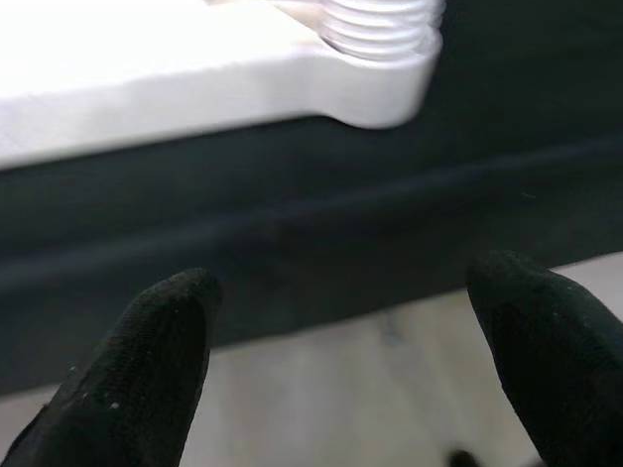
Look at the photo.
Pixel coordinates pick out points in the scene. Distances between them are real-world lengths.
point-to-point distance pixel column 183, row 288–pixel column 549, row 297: 71mm.
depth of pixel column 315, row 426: 839mm.
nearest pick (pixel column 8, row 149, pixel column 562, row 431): Pixel column 562, row 431.
